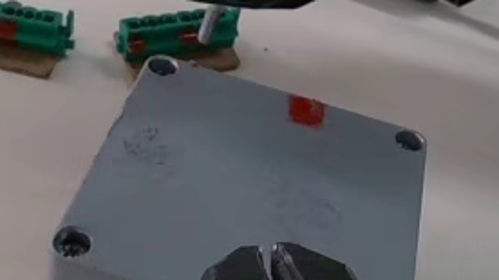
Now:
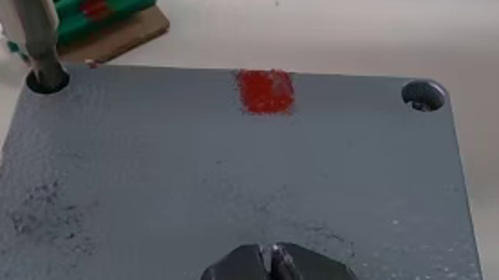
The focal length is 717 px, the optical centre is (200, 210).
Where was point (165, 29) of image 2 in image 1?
[235, 66]
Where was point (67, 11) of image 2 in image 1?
[167, 34]
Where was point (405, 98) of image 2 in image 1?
[397, 140]
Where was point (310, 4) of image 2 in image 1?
[349, 76]
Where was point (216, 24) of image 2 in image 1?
[274, 72]
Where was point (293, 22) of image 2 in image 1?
[333, 86]
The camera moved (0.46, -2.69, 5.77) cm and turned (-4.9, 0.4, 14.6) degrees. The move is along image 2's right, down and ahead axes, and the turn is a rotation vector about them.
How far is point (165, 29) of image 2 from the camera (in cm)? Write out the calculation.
Match in image 1: (235, 66)
Lens distortion: small
Without the rotation = (235, 66) rotated by (4.9, -0.4, -14.6) degrees = (185, -2)
Shift in y = -2 - 29 = -31 px
Pixels from centre = -2 - 210 = -212 px
Depth = (focal length * move down - pixels from centre * move ahead) / shift = (717 * (-2.69) - (-212) * 5.77) / (-31) = (-1928.73 - (-1223.24)) / (-31) = -705.49 / (-31) = 22.8 cm
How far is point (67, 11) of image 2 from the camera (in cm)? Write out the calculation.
Match in image 1: (167, 34)
Lens distortion: small
Without the rotation = (167, 34) rotated by (4.9, -0.4, -14.6) degrees = (109, -17)
Shift in x = 109 - 67 = 42 px
Pixels from centre = 109 - 200 = -91 px
Depth = (focal length * move right - pixels from centre * move ahead) / shift = (717 * 0.46 - (-91) * 5.77) / 42 = (329.82 - (-525.07)) / 42 = 854.89 / 42 = 20.4 cm
